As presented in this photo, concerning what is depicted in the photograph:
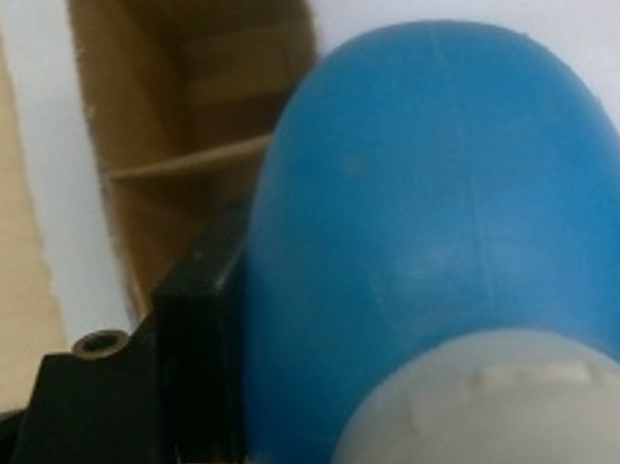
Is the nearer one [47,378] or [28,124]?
[47,378]

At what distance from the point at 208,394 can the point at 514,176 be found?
5.0cm

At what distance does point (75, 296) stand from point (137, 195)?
19.8 cm

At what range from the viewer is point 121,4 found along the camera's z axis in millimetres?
310

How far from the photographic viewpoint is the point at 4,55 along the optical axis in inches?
17.84

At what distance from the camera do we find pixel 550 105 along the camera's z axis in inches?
3.25

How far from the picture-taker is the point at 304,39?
40.5cm

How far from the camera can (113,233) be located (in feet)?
0.872

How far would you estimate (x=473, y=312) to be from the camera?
6.8cm

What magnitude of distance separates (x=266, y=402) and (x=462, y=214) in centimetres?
3.5

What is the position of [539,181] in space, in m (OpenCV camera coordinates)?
(0.030, -0.007, 0.075)

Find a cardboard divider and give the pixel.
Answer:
(198,156)

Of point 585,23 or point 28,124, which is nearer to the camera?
point 585,23

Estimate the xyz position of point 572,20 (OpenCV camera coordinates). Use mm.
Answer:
(183, -148, 388)

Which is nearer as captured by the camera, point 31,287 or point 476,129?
point 476,129

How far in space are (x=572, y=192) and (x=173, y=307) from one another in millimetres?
55

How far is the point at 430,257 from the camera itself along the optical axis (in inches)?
2.80

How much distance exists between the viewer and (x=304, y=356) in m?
0.075
